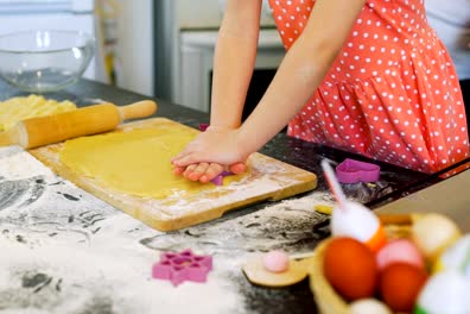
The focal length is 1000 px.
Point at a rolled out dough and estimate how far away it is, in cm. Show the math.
Pixel: (133, 161)
Endpoints: (59, 154), (242, 175)
Span in the image = √((242 - 59)² + (175 - 154)²) = 184 px
Real span ≈ 26.8 cm
Distance from the camera = focal length · real span / span in the image = 1000 · 26.8 / 184 = 145.7 cm
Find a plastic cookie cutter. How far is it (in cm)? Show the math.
Pixel: (182, 267)
Endpoints: (152, 269), (211, 265)
Span in the image = √((211 - 152)² + (269 - 265)²) = 59 px
Real span ≈ 6.7 cm
Distance from the camera = focal length · real span / span in the image = 1000 · 6.7 / 59 = 113.6 cm
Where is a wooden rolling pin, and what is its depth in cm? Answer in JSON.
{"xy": [63, 126], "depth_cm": 155.6}
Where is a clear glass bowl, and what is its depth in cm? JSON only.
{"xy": [40, 58], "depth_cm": 189.9}
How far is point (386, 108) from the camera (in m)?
1.48
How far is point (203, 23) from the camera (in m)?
2.51
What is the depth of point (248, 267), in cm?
113.8
